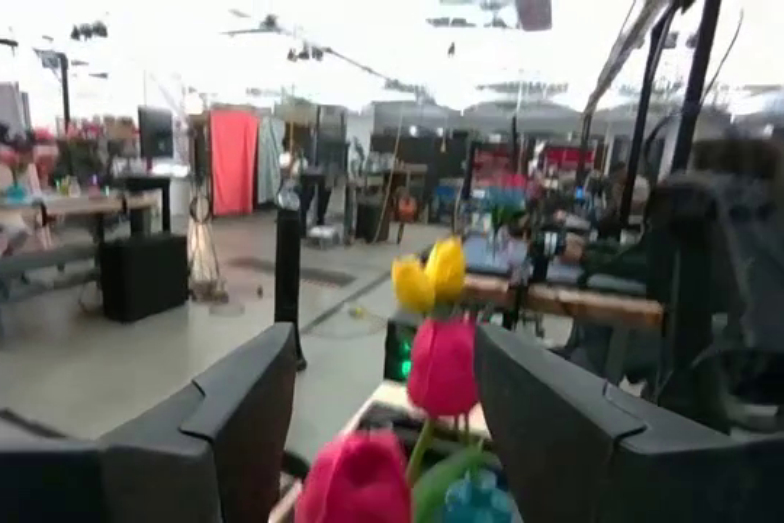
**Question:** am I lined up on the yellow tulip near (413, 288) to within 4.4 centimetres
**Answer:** No.

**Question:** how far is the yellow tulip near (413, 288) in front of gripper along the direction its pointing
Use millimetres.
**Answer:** 256 millimetres.

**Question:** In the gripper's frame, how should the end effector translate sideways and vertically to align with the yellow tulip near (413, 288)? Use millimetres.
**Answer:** Right 42 millimetres, down 92 millimetres.

